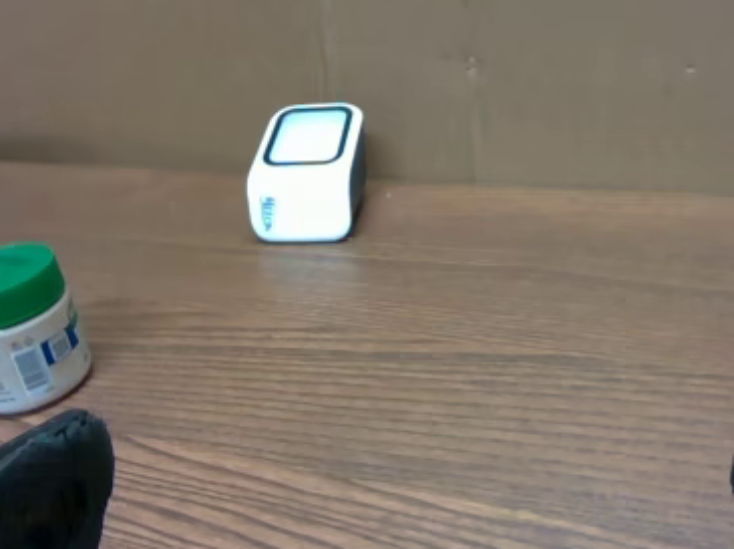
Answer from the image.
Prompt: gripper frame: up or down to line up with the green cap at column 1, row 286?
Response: down

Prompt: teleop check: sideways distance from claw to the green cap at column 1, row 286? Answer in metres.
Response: 0.244 metres to the left

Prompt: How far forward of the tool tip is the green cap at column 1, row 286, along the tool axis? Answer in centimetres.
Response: 24.2 centimetres

